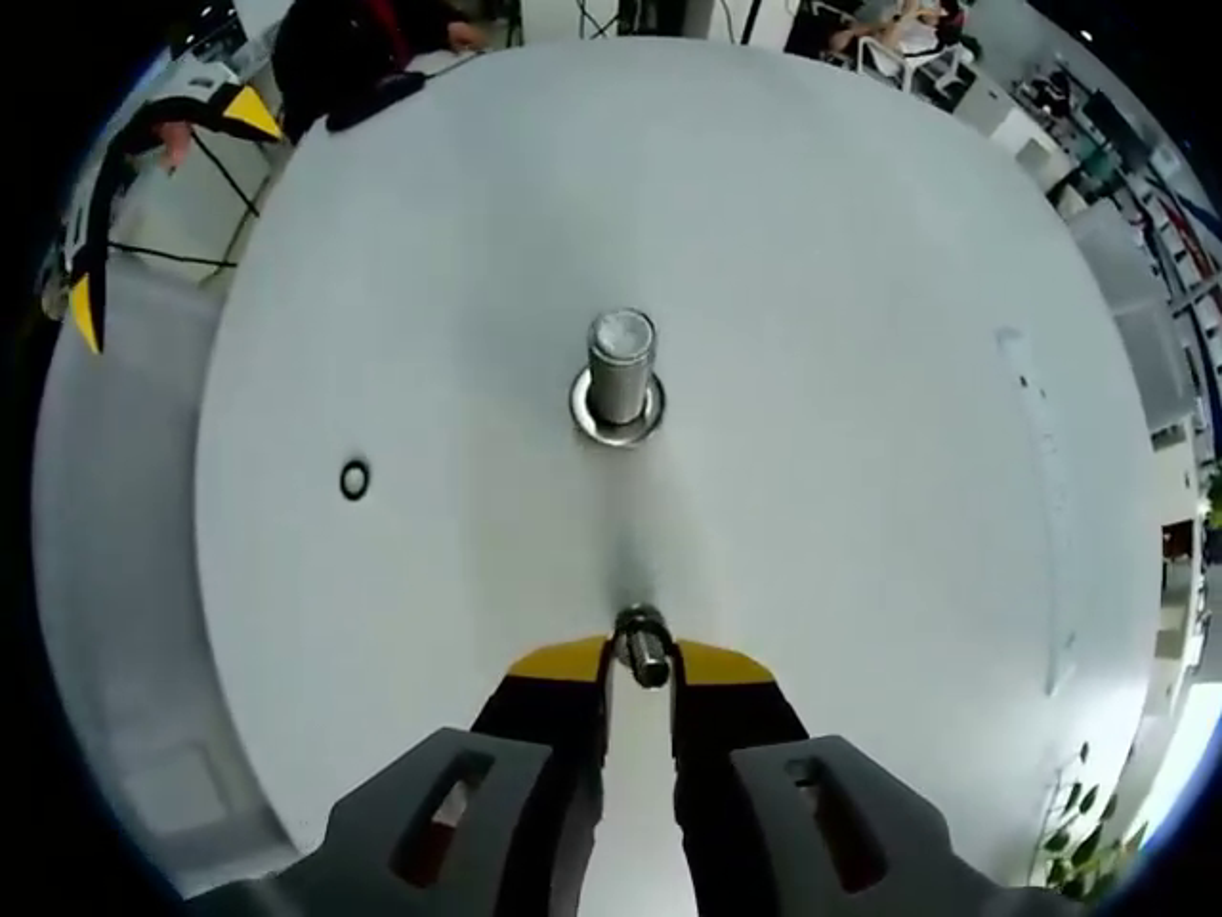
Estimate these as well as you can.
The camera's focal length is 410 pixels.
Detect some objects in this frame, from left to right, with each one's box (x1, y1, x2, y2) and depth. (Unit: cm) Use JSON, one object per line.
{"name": "metal flange ring", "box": [569, 367, 664, 447], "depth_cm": 14.8}
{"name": "silver metal cylinder", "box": [588, 309, 657, 426], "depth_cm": 10.2}

